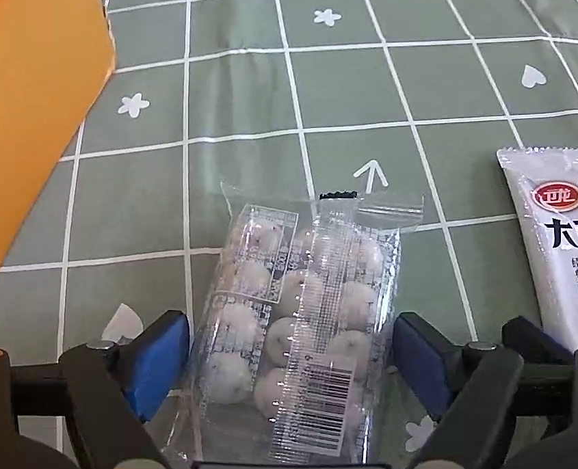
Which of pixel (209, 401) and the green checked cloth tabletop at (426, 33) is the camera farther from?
the green checked cloth tabletop at (426, 33)
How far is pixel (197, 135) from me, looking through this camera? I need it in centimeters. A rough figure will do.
~21 centimeters
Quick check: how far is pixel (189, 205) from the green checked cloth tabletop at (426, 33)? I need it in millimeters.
~147 millimeters
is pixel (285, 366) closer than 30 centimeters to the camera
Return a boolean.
true
